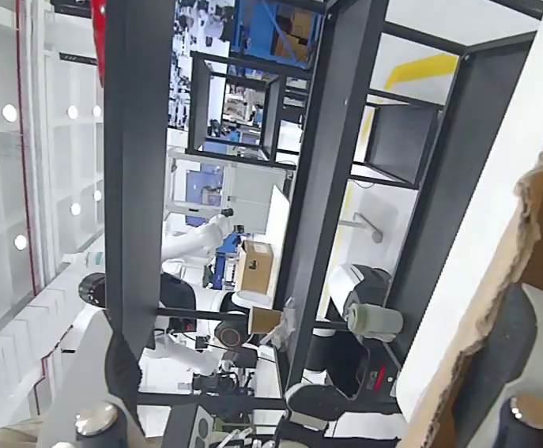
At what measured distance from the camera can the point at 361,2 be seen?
23.95 inches

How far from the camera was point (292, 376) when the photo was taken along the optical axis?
0.716 metres

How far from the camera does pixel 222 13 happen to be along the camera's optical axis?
327.2 cm

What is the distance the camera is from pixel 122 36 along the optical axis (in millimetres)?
557

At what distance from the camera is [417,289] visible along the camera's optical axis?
0.920 meters

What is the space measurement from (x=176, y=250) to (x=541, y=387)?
1578 millimetres

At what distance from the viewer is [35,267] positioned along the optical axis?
5.212 meters

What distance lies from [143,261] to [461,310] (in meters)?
0.575

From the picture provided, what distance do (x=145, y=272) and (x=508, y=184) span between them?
65.5cm

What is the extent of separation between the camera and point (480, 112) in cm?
79.4

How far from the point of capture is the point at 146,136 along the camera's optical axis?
2.351 feet

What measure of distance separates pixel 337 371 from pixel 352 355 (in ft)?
0.273

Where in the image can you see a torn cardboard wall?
(460,344)

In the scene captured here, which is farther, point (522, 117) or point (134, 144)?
point (134, 144)

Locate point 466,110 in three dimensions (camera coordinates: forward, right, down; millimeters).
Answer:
(849, 437, -254)

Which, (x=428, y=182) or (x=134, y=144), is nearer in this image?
(x=134, y=144)

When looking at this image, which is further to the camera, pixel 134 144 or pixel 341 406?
pixel 134 144

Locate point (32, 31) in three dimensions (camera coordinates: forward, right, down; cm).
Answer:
(452.7, -258.7, -204.4)
